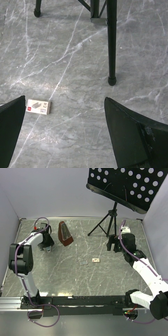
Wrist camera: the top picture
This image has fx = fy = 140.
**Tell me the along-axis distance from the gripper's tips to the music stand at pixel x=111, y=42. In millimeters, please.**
112 millimetres.

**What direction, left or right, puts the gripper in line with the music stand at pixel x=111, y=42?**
Right.

